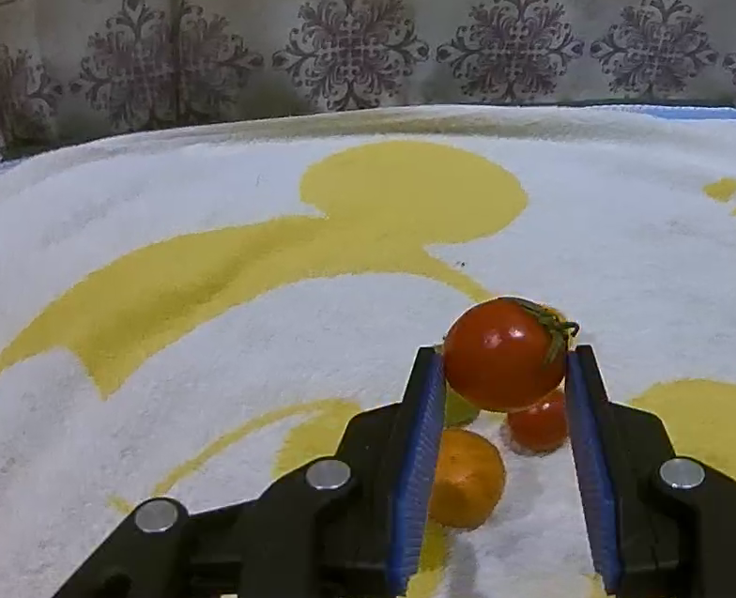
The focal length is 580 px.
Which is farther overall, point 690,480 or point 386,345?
point 386,345

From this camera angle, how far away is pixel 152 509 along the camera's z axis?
81mm

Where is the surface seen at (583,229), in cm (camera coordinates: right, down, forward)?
(13.5, -4.3, 34.5)

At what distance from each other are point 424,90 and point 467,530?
414 mm

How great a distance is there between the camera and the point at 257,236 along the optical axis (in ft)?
1.137

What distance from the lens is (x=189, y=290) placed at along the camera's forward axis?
1.021 feet

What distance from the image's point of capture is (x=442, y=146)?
433 mm

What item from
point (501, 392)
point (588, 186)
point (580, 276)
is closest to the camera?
point (501, 392)

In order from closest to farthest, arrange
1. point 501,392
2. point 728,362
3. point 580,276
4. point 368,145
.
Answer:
1. point 501,392
2. point 728,362
3. point 580,276
4. point 368,145

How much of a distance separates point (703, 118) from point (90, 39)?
57.3 cm

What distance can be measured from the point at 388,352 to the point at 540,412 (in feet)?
0.280

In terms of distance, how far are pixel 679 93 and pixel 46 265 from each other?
23.86 inches

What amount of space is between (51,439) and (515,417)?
21.4cm

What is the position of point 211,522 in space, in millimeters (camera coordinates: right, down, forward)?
(-25, 35, 83)

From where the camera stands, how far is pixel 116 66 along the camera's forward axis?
18.34 inches

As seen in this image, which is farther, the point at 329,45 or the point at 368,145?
the point at 329,45

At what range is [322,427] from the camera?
256 mm

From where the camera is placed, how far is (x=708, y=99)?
526 millimetres

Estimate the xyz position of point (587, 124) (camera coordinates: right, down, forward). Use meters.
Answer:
(0.173, -0.139, 0.423)

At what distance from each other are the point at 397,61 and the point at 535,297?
0.972 ft

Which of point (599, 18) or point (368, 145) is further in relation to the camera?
point (599, 18)

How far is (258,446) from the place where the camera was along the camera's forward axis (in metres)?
0.249

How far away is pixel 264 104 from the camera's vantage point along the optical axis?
1.644 ft
